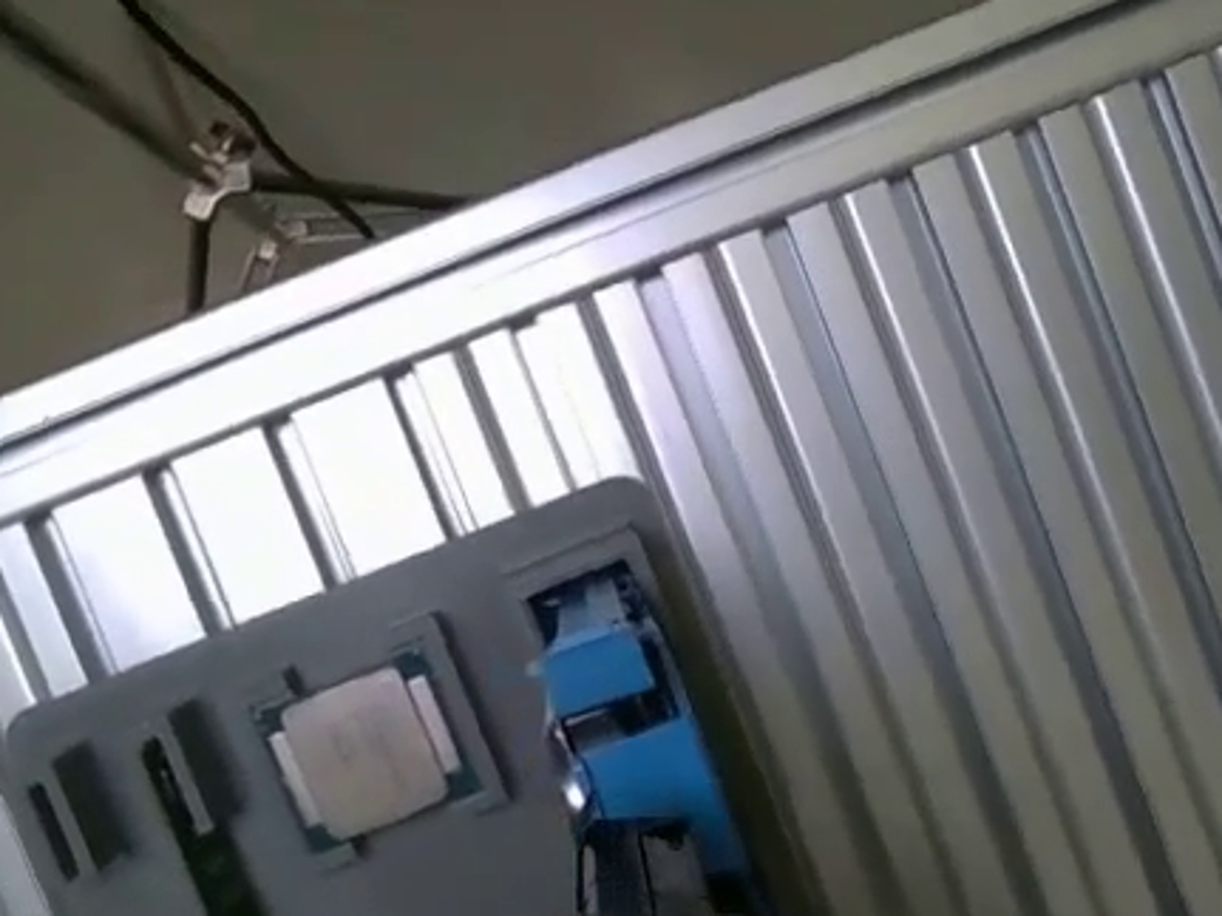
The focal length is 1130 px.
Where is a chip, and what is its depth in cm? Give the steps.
Position in the image: (370, 741)
Opposite edges: (288, 786), (447, 718)
Apparent size = √((447 - 288)² + (786 - 718)²) = 173 px
Actual size ≈ 4.9 cm
Depth = focal length · actual size / apparent size = 1130 · 4.9 / 173 = 32.0 cm
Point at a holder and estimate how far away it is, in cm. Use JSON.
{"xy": [460, 571], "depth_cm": 32.7}
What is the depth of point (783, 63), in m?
1.12
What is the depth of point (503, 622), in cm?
32.6
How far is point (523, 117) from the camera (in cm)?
112.8
